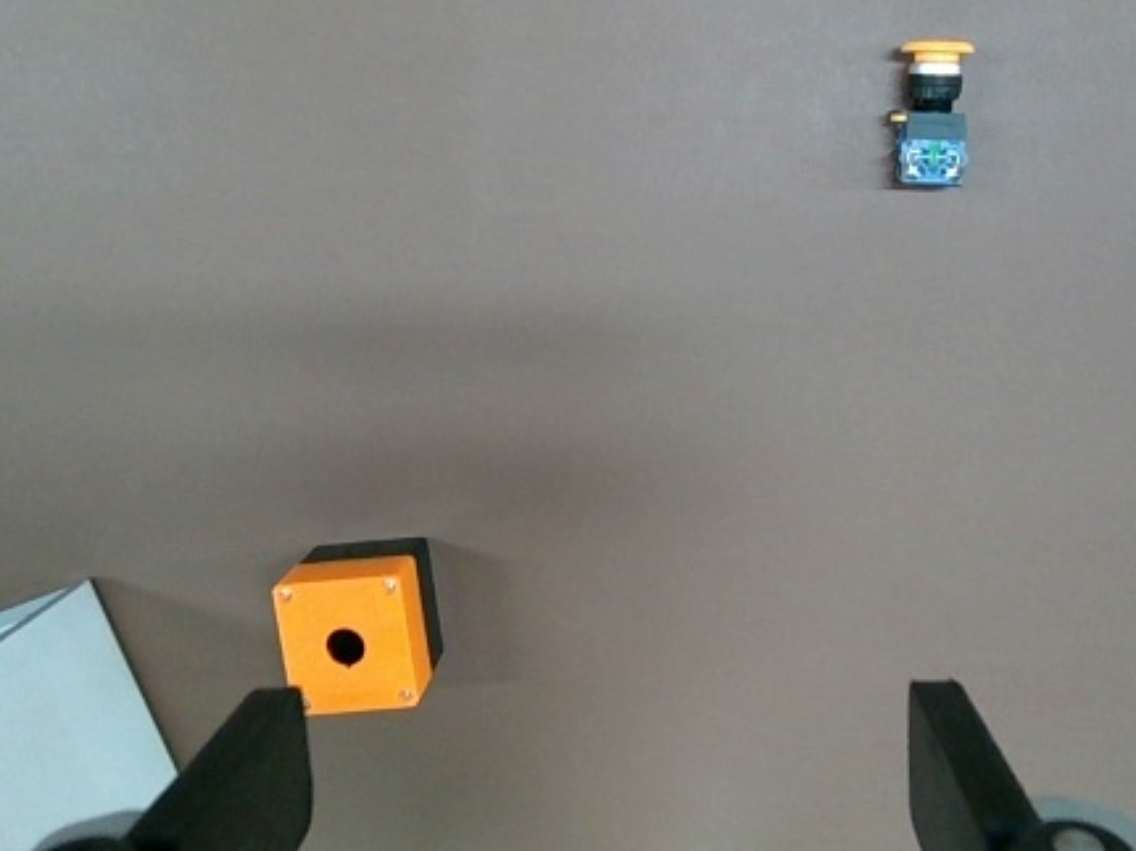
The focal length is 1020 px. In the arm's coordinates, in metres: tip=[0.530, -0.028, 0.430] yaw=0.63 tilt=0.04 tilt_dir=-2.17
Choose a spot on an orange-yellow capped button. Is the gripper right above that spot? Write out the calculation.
Orange-yellow capped button: pixel (937, 117)
Going straight down, the gripper lands at: (680, 335)
Offset right in the image ≈ 0.139 m
Offset up in the image ≈ 0.120 m
Image right, in the arm's axes = (cos(yaw), sin(yaw)) = (cos(0.63), sin(0.63)) = (0.808, 0.589)
Image up, in the arm's axes = (-sin(yaw), cos(yaw)) = (-0.589, 0.808)
Move = offset right * image right + offset up * image up = 0.139 * (0.808, 0.589) + 0.120 * (-0.589, 0.808) = (0.042, 0.179) m
Goal = tip + move = (0.530, -0.028) + (0.042, 0.179) = (0.572, 0.151) m
Distance to move = sqrt(0.042^2 + 0.179^2) = 0.184 m
Lined up (within 0.02 m)? 0.184 >= 0.02, so no
